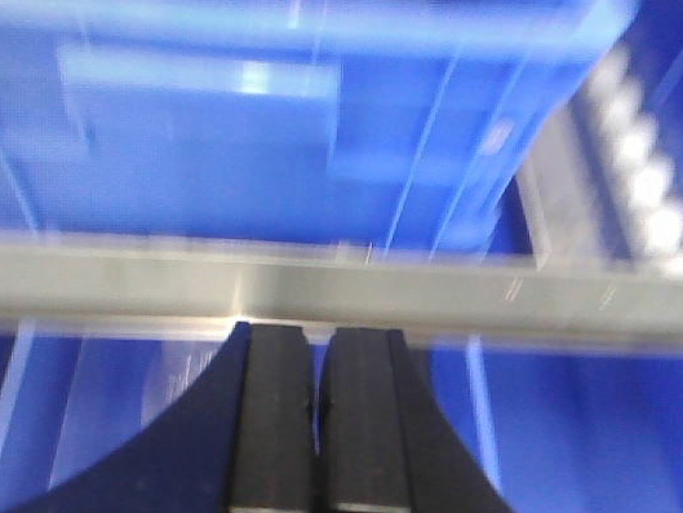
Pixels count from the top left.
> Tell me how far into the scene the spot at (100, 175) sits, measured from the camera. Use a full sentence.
The range from the camera to the spot at (100, 175) is 30.6 centimetres.
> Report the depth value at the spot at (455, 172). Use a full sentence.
The camera sees the spot at (455, 172) at a depth of 31.2 centimetres.
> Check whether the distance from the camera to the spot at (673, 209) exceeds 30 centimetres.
Yep
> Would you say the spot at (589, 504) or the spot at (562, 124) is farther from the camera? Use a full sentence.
Of the spot at (589, 504) and the spot at (562, 124), the one farther from the camera is the spot at (589, 504).
